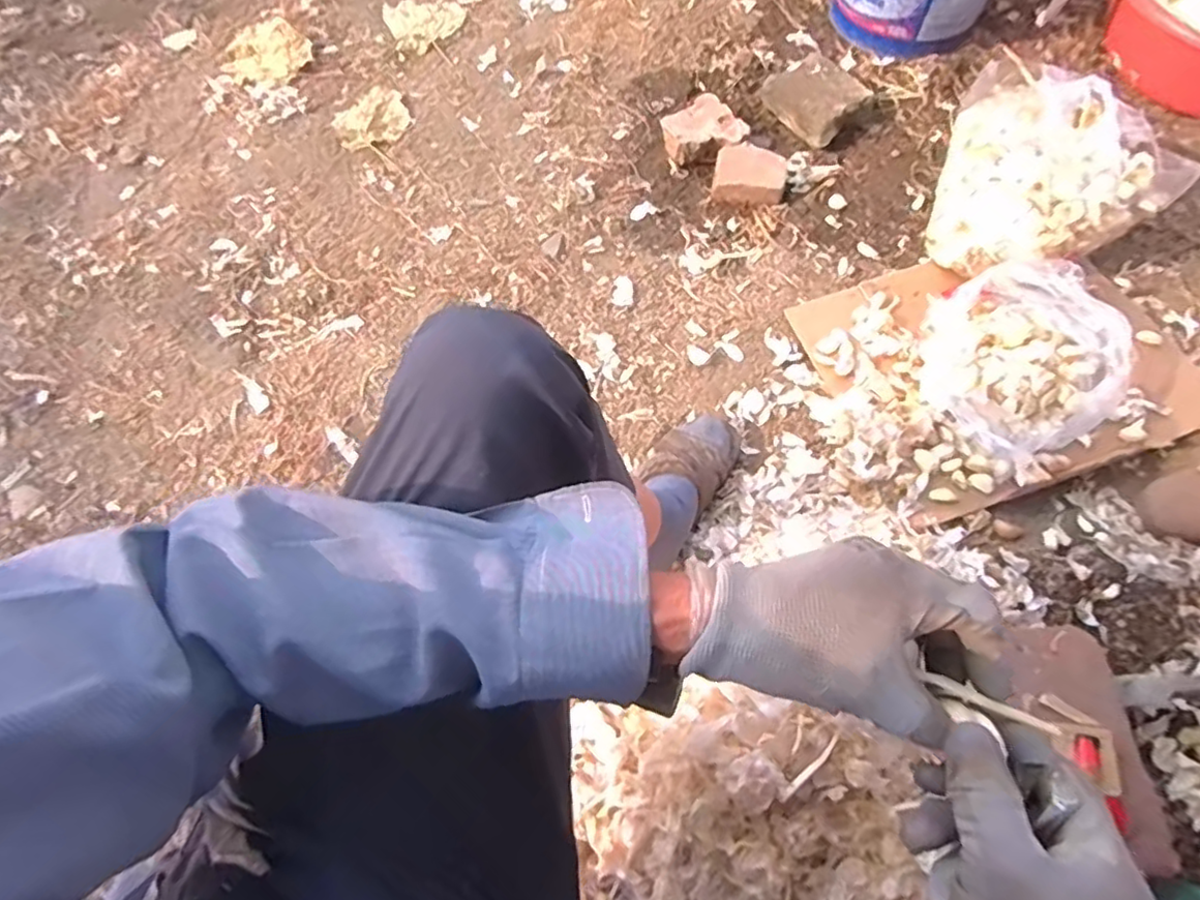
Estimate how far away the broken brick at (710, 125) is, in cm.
115.4
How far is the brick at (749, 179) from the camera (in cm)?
110.7
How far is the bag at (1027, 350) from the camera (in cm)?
88.8
